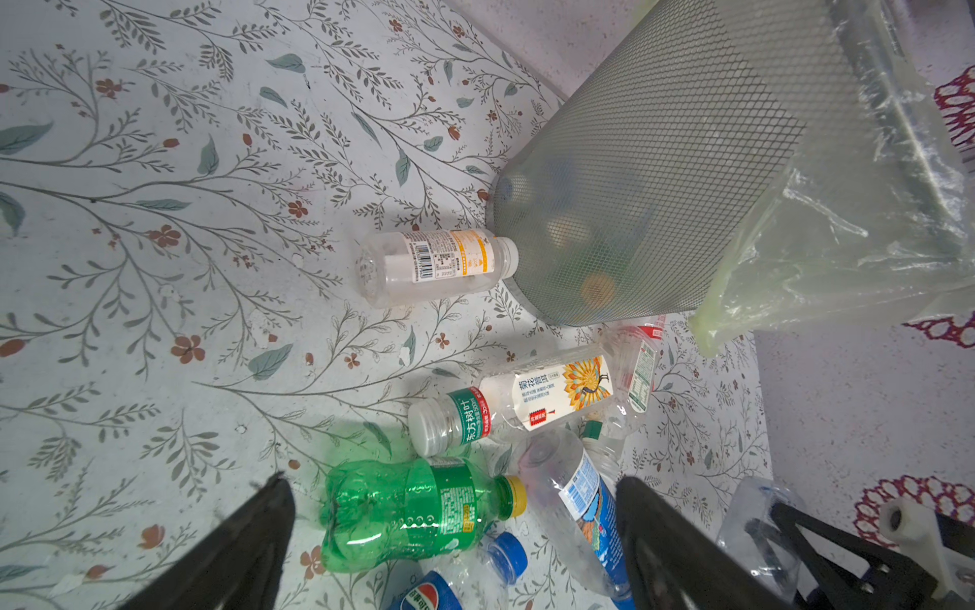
- On screen, is the blue cap at pixel (506, 541) positioned down or up compared with the barcode bottle at pixel (411, 265)? Answer in JSON.
- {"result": "down"}
- I need the image direction: is the barcode bottle at pixel (411, 265) up or down from the green bottle at pixel (418, 509) in this shot? Answer in JSON.
- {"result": "up"}
